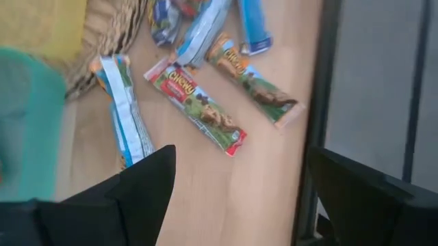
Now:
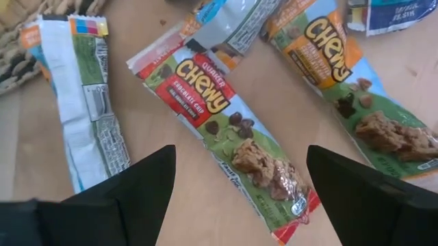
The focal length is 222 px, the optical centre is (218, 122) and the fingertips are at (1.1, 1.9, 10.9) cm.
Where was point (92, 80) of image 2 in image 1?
[127, 85]
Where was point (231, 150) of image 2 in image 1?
[199, 111]
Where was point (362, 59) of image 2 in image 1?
[249, 64]
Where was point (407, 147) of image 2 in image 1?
[274, 99]
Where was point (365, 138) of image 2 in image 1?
[258, 98]
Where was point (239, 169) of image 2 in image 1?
[204, 121]
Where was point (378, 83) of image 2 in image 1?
[257, 73]
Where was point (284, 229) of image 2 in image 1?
[231, 148]
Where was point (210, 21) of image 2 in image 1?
[183, 53]
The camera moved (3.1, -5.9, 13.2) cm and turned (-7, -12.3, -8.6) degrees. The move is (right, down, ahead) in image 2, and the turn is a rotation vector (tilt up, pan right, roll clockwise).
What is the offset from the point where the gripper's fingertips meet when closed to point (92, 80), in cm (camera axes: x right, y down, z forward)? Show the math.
Same point in image 1: (127, 85)
Lens distortion: small
Corrected for the turn = (127, 85) rotated by (7, 12.3, 8.6) degrees = (185, 50)
Parallax in x = 185 - 92 = 93 px
Pixels from centre = 185 - 218 = -33 px
Depth = (focal length * move right - pixels from centre * move ahead) / parallax = (222 * 3.1 - (-33) * 13.2) / 93 = (688.2 - (-435.6)) / 93 = 1123.8 / 93 = 12.1 cm
Right of the camera = (x - centre x) * depth / focal length = (92 - 218) * 12.1 / 222 = -6.9 cm
Down from the camera = (y - centre y) * depth / focal length = (80 - 122) * 12.1 / 222 = -2.3 cm
Offset = (right, down, depth) - fingertips = (-6.9, -2.3, 12.1) - (1.1, 1.9, 10.9) = (-8.0, -4.2, 1.2) cm
Between the fingers? no
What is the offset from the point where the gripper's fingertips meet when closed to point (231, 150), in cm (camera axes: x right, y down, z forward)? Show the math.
Same point in image 1: (199, 111)
Lens distortion: small
Corrected for the turn = (199, 111) rotated by (7, 12.3, 8.6) degrees = (251, 84)
Parallax in y = 84 - 150 = -66 px
Pixels from centre = 84 - 122 = -38 px
Depth = (focal length * move down - pixels from centre * move ahead) / parallax = (222 * (-5.9) - (-38) * 13.2) / (-66) = (-1309.8 - (-501.6)) / (-66) = -808.2 / (-66) = 12.2 cm
Right of the camera = (x - centre x) * depth / focal length = (231 - 218) * 12.2 / 222 = 0.7 cm
Down from the camera = (y - centre y) * depth / focal length = (150 - 122) * 12.2 / 222 = 1.5 cm
Offset = (right, down, depth) - fingertips = (0.7, 1.5, 12.2) - (1.1, 1.9, 10.9) = (-0.4, -0.4, 1.3) cm
Between the fingers? maybe
